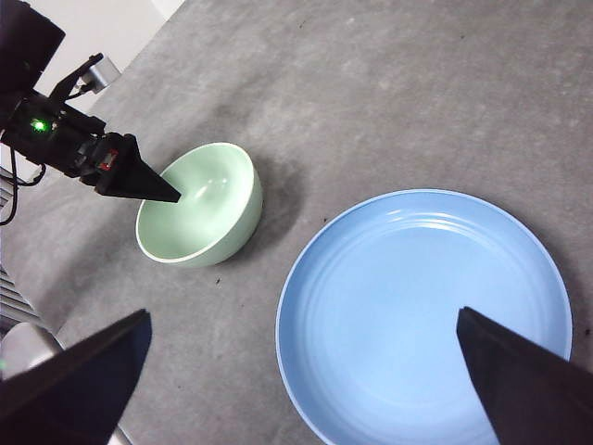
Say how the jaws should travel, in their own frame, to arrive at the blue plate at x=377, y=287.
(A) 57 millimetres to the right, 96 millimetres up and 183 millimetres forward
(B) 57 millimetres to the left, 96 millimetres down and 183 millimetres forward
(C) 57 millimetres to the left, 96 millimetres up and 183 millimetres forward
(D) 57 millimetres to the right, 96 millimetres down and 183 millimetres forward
D
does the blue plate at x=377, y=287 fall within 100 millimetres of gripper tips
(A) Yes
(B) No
B
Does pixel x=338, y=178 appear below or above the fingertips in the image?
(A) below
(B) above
B
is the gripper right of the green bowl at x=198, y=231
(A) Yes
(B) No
A
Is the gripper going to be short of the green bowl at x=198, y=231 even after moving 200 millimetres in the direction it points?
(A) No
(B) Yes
B
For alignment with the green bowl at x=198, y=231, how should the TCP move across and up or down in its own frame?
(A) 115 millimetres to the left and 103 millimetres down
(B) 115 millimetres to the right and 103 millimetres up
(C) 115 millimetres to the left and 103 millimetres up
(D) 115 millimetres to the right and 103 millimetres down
A
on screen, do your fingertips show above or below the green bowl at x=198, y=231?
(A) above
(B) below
B
